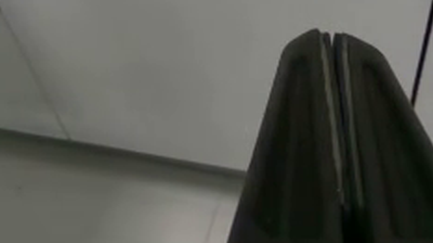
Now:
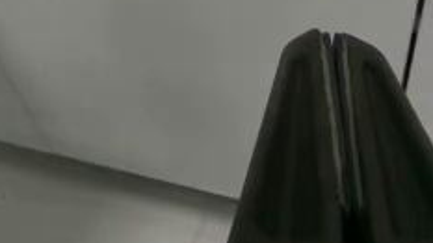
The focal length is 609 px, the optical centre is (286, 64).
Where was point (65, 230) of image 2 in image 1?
[84, 218]
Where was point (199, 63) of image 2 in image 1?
[224, 37]
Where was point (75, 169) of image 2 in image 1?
[88, 158]
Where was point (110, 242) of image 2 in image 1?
[129, 226]
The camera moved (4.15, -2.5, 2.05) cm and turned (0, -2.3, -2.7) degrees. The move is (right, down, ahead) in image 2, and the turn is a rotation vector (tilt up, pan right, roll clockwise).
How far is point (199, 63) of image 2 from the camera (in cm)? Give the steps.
In image 1: (224, 37)
Lens distortion: small
With the camera's turn undone = (224, 37) rotated by (0, 2.3, 2.7) degrees = (250, 35)
Shift in x = 250 - 199 = 51 px
Pixels from centre = 250 - 286 = -36 px
Depth = (focal length * move right - pixels from centre * move ahead) / shift = (609 * 4.15 - (-36) * 2.05) / 51 = (2527.35 - (-73.8)) / 51 = 2601.15 / 51 = 51.0 cm
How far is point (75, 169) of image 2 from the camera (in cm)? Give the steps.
In image 1: (88, 158)
Lens distortion: small
With the camera's turn undone = (88, 158) rotated by (0, 2.3, 2.7) degrees = (111, 148)
Shift in x = 111 - 75 = 36 px
Pixels from centre = 111 - 286 = -175 px
Depth = (focal length * move right - pixels from centre * move ahead) / shift = (609 * 4.15 - (-175) * 2.05) / 36 = (2527.35 - (-358.75)) / 36 = 2886.1 / 36 = 80.2 cm
